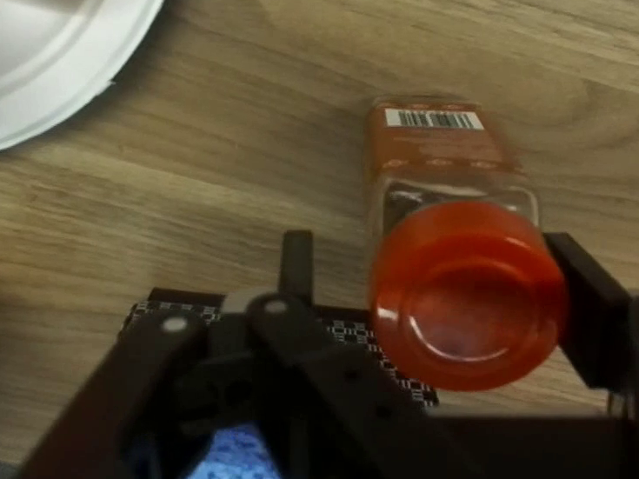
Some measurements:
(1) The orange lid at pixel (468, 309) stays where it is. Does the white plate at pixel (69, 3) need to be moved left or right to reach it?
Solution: Right
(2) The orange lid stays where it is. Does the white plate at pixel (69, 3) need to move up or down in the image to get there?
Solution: Down
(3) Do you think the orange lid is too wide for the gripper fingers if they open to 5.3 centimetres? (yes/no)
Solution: No
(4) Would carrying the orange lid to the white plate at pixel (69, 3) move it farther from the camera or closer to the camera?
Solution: Farther
